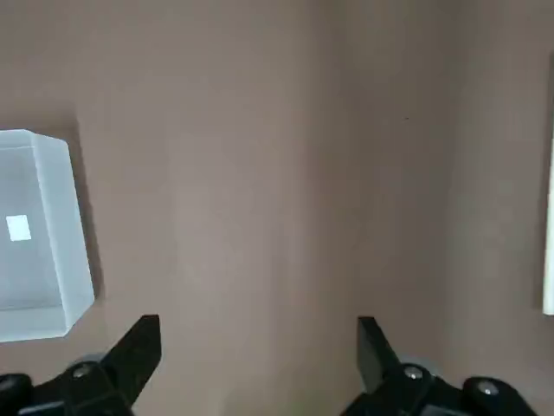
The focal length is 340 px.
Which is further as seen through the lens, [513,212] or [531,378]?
[531,378]

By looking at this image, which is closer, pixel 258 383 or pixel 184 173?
pixel 184 173

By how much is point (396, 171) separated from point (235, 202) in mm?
297

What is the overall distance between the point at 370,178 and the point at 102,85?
0.494 m

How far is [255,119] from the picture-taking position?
0.585m

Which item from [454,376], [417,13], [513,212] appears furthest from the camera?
[454,376]

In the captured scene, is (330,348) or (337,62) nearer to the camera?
(337,62)

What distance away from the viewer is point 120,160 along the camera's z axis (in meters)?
0.589

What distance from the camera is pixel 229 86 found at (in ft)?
1.889

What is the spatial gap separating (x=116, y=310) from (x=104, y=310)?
0.075 feet

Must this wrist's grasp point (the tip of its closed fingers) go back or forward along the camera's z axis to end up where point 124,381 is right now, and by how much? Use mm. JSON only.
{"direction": "back", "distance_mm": 46}

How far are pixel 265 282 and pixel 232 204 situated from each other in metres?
0.158

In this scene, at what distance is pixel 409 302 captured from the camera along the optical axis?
64.4cm

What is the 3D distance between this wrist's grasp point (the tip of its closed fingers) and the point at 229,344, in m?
0.538

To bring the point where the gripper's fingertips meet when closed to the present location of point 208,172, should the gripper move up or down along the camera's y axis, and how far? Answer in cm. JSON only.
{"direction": "up", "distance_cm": 12.1}

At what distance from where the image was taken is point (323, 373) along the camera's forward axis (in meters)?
0.662

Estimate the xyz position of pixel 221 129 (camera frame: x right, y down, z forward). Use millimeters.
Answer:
(-100, -145, 586)

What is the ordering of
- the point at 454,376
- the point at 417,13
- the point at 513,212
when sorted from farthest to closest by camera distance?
the point at 454,376 > the point at 513,212 > the point at 417,13

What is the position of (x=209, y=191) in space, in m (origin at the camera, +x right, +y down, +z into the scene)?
(-0.124, -0.039, 0.602)

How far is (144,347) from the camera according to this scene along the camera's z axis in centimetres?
12.6

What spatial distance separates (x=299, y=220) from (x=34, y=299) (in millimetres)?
513

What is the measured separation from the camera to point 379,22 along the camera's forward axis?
22.33 inches

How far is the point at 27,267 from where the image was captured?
0.609 meters

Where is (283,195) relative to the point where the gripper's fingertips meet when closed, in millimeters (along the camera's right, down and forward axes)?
(17, -82, 451)

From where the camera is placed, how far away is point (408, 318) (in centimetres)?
64.9

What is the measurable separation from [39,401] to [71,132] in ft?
1.968

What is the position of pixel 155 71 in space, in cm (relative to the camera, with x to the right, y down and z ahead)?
(-21.0, -24.1, 56.8)
